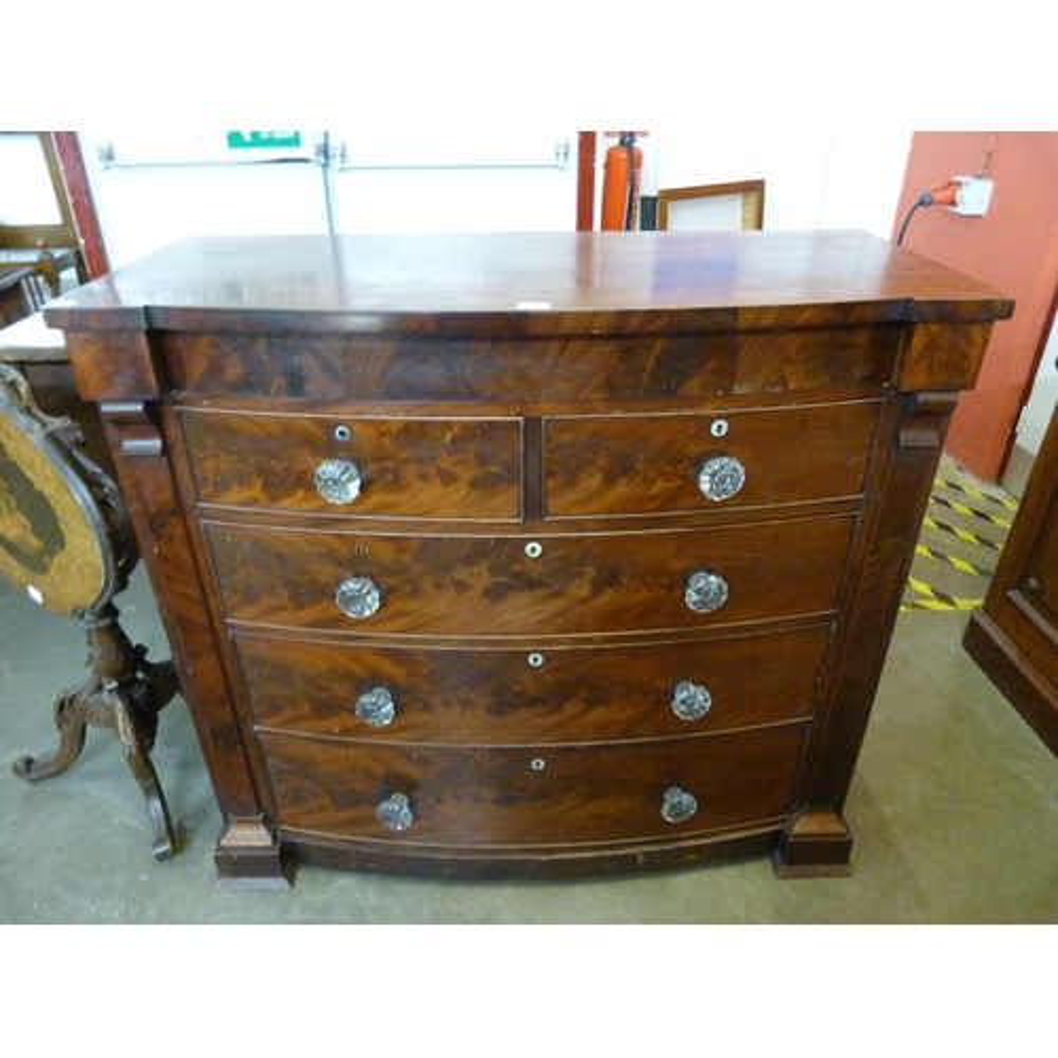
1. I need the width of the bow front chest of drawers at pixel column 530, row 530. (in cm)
117.1 cm
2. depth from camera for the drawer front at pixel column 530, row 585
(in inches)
63.5 in
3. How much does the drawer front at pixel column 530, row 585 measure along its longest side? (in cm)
94.4 cm
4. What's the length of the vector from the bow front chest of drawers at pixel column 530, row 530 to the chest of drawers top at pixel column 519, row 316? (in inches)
12.5 in
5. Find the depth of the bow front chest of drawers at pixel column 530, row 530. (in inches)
61.9 in
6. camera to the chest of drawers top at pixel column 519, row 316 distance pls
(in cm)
143.9 cm
